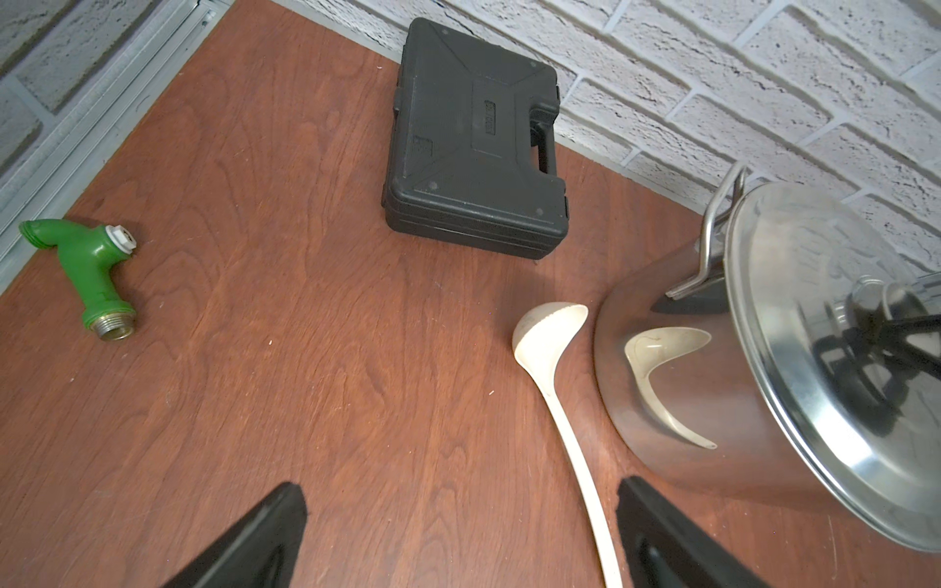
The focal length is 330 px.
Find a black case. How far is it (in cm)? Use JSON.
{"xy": [468, 192], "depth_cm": 31.1}
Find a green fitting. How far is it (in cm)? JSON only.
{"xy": [103, 246], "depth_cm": 24.5}
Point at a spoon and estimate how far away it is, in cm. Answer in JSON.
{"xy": [547, 327], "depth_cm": 30.2}
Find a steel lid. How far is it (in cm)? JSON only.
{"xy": [815, 270], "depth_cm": 23.6}
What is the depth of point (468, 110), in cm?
34.1
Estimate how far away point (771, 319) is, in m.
0.218
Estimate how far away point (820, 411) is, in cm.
20.6
